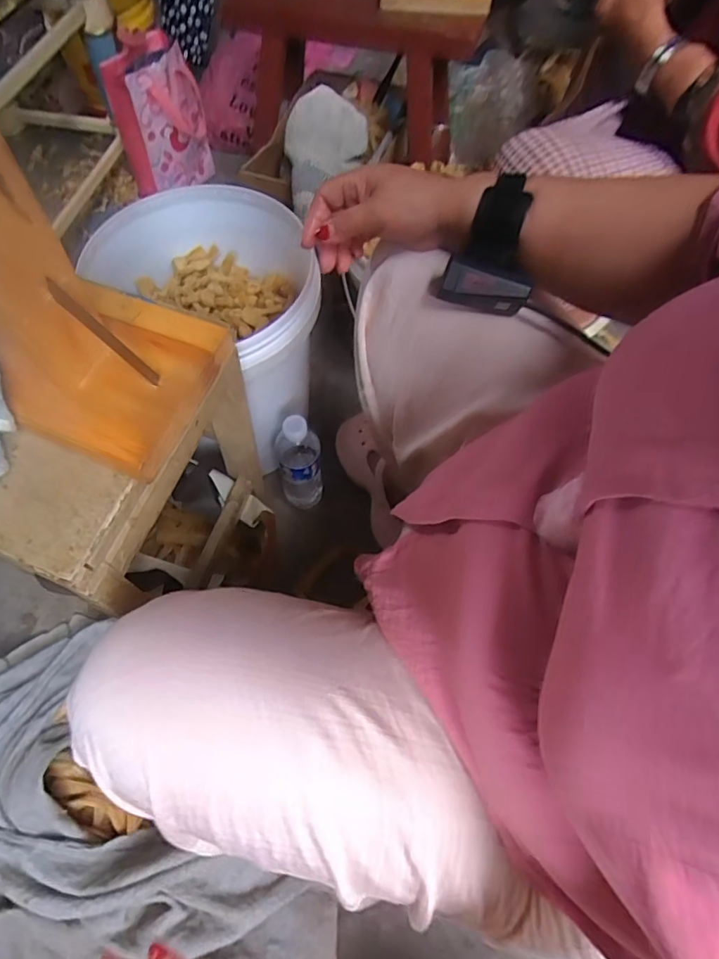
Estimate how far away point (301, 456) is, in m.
0.75
